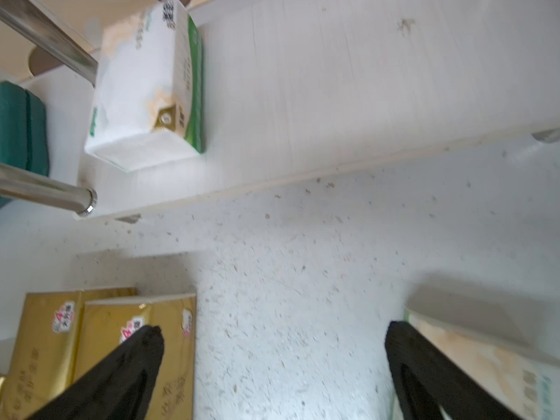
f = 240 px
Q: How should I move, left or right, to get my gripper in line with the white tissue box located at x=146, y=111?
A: I'm going with left.
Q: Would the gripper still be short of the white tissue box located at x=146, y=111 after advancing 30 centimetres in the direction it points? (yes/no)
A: no
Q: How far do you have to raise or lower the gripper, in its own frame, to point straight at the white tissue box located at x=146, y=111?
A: Shift 6.6 centimetres up.
